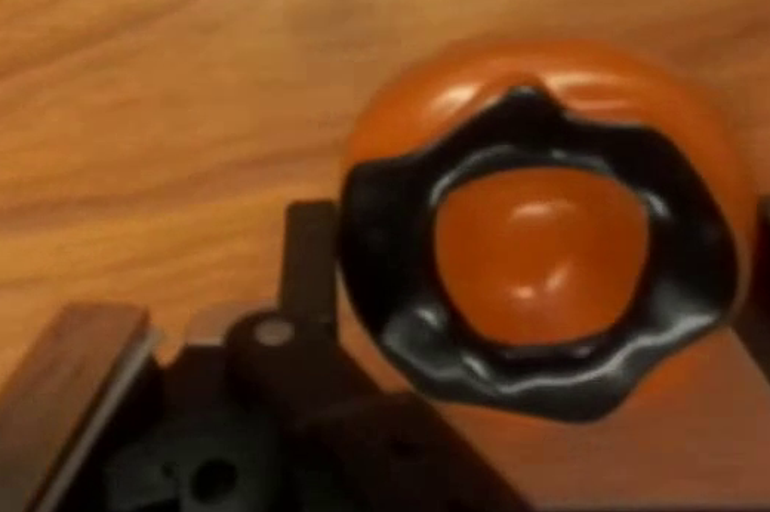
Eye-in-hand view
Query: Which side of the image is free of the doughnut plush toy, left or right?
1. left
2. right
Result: 1.
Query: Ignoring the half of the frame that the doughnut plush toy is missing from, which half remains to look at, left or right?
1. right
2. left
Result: 1.
